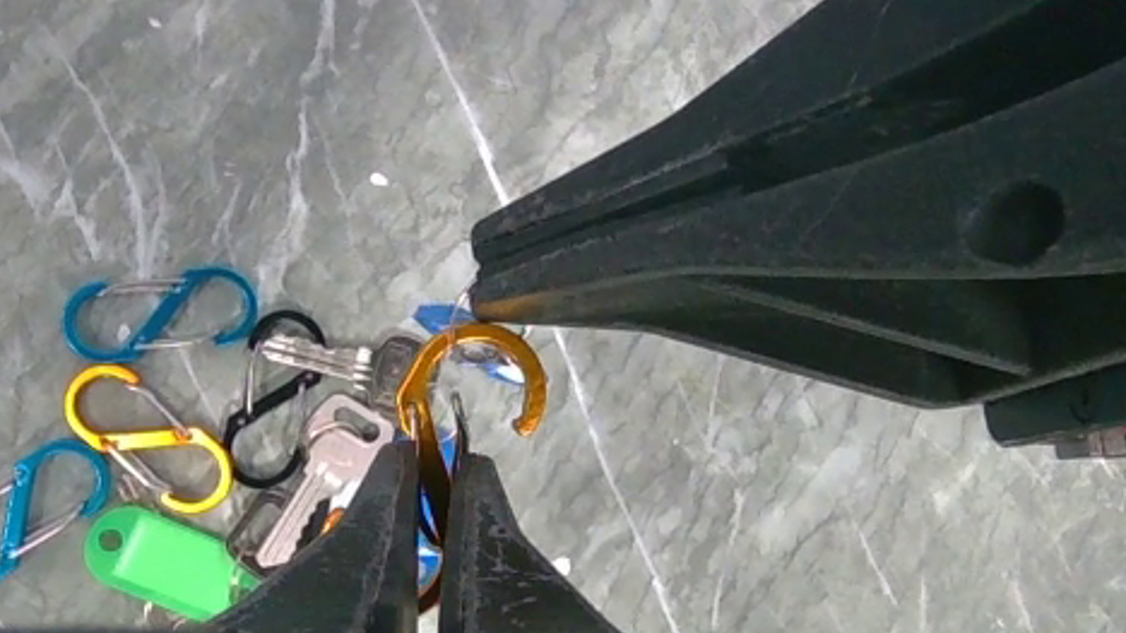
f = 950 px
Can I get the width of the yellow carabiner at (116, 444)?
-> 1.9 cm
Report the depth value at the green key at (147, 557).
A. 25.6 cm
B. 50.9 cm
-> A
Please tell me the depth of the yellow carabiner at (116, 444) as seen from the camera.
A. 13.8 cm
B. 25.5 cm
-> B
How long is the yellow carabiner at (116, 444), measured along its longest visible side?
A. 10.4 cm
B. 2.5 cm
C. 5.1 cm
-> C
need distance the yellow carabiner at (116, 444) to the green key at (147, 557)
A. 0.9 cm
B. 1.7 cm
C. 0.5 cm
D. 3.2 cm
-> D
